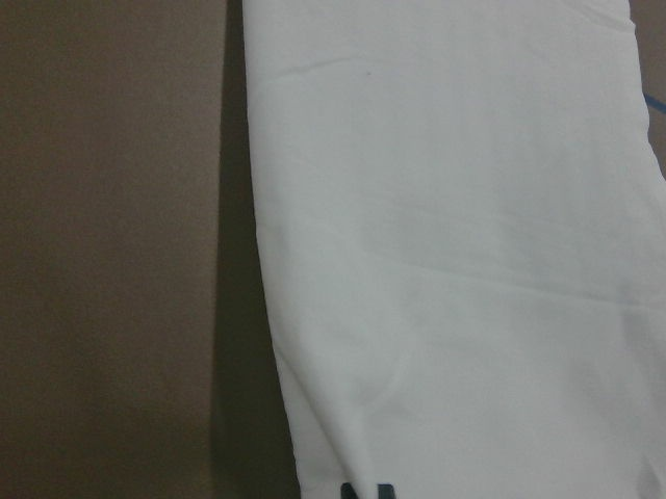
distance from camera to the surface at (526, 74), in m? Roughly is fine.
0.30 metres.
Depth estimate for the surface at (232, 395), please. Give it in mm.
164 millimetres.
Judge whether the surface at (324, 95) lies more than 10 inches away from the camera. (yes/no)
No.
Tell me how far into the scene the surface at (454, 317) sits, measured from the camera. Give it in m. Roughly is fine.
0.22 metres.
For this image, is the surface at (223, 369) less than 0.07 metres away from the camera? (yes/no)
No.
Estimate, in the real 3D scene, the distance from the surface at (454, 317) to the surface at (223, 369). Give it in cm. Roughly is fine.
11 centimetres.
